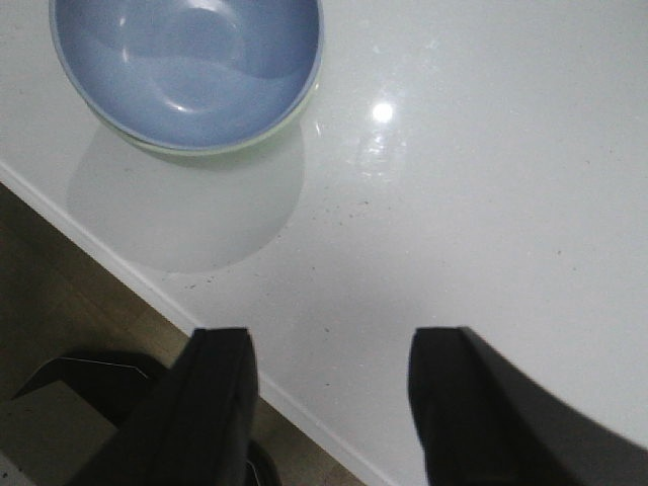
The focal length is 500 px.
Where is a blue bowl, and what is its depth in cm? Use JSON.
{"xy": [194, 76], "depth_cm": 33.2}
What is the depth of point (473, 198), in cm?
31.6
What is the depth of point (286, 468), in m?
0.953
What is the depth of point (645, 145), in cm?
33.2
